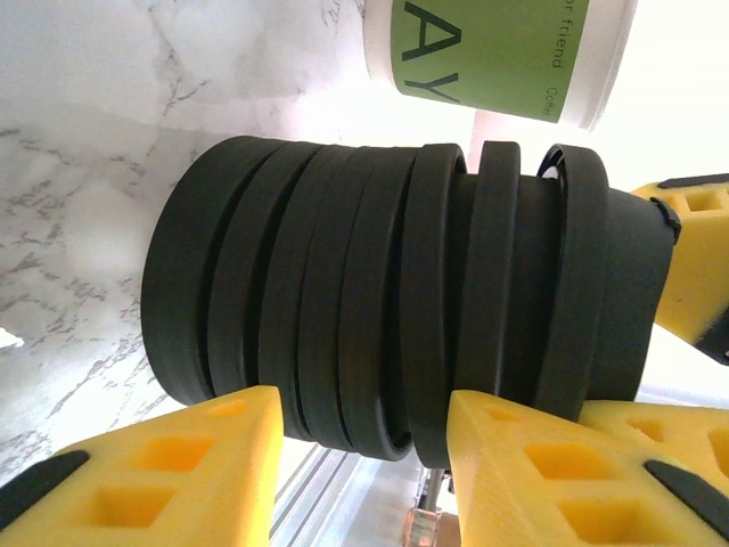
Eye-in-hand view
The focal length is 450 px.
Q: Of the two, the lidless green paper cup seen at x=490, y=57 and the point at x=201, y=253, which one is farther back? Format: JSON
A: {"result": "lidless green paper cup seen at x=490, y=57"}
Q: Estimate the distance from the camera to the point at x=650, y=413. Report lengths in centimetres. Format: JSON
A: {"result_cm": 8.5}
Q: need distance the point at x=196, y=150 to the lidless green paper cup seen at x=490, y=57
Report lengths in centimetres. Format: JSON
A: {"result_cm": 13.6}
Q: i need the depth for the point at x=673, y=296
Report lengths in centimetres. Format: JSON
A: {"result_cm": 14.6}
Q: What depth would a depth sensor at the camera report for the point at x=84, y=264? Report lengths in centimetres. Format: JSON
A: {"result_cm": 9.2}
